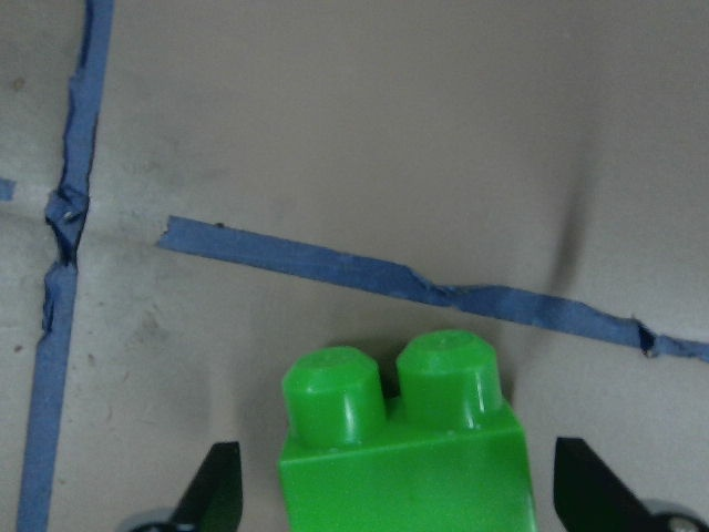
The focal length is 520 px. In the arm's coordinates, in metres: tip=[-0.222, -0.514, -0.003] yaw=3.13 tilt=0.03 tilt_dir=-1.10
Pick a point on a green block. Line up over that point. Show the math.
Green block: pixel (429, 459)
Where the gripper would land: (394, 451)
Error right in the picture ≈ 0.008 m
Error up in the picture ≈ 0.012 m
Picture right, in the arm's axes = (cos(yaw), sin(yaw)) = (cos(3.13), sin(3.13)) = (-1.000, 0.012)
Picture up, in the arm's axes = (-sin(yaw), cos(yaw)) = (-0.012, -1.000)
Move = error right · picture right + error up · picture up = 0.008 · (-1.000, 0.012) + 0.012 · (-0.012, -1.000) = (-0.008, -0.012) m
Target = tip + move = (-0.222, -0.514) + (-0.008, -0.012) = (-0.230, -0.526) m
Distance to move = √((-0.008)² + (-0.012)²) = 0.014 m
Lined up to begin with (within 0.02 m)? 0.014 < 0.02, so yes
